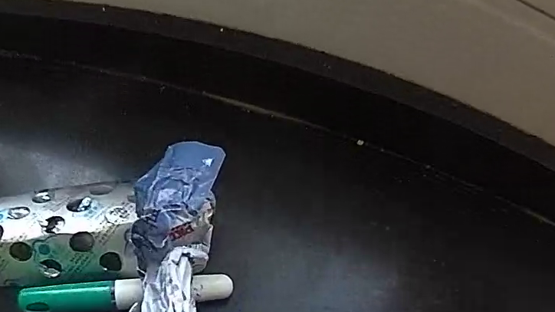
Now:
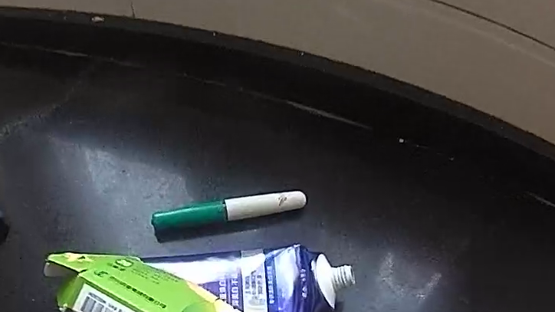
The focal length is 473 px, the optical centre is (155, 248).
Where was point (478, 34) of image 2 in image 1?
[476, 6]
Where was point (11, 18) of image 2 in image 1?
out of view
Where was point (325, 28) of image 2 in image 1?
out of view
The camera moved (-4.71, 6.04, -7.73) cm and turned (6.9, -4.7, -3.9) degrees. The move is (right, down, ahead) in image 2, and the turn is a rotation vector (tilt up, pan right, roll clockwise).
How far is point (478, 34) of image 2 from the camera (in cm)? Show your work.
In image 1: (476, 6)
Lens distortion: too large to triangulate
Estimated depth ≈ 23.1 cm
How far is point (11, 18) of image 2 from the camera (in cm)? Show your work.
In image 1: out of view, so can't triangulate
Estimated depth ≈ 44.2 cm
